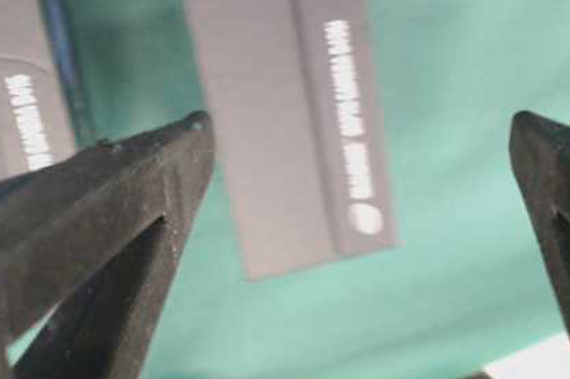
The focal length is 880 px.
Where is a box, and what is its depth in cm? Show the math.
Pixel: (273, 48)
Edge pixels: (194, 43), (364, 4)
Size in the image = sqrt((364 - 194)^2 + (43 - 4)^2) = 174 px
True size: about 5.0 cm
Distance = focal length * true size / size in the image = 880 * 5.0 / 174 = 25.3 cm
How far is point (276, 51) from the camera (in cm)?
25.6
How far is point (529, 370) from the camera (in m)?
0.45
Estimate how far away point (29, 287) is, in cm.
9.7
